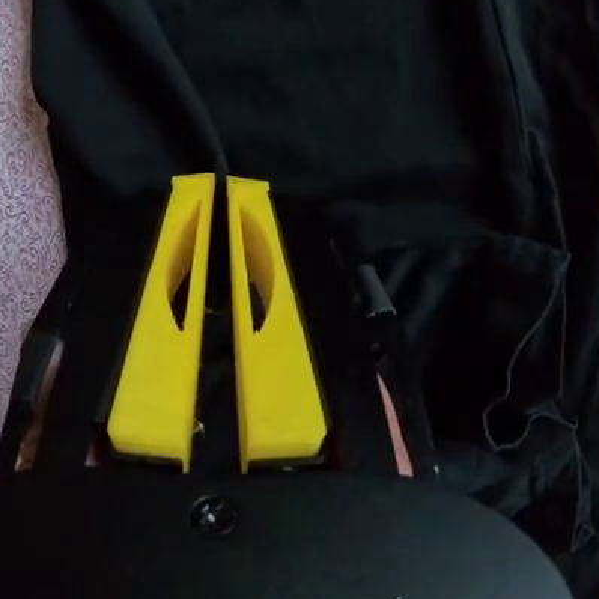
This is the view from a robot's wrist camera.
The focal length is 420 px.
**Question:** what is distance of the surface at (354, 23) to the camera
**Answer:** 0.154 meters.

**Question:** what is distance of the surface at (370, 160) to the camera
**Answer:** 0.169 meters.

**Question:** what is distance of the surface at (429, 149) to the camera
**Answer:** 0.169 meters.

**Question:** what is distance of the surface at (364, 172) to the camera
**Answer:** 0.171 meters.

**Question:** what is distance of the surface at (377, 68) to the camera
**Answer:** 0.160 meters.

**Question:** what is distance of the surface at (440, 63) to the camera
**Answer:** 0.159 meters.

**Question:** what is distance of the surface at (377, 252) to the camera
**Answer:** 0.174 meters.

